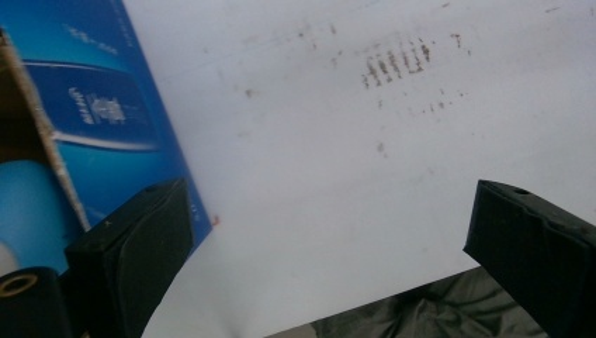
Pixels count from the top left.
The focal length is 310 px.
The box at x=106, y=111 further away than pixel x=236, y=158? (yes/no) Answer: no
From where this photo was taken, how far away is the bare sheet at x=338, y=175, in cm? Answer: ~31.7 centimeters
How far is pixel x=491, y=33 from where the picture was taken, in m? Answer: ~0.300 meters
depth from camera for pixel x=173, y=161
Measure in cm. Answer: ~28.0 centimeters
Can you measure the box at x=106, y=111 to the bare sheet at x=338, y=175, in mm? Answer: ~209 millimeters
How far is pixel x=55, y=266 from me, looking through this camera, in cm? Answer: ~14.9 centimeters
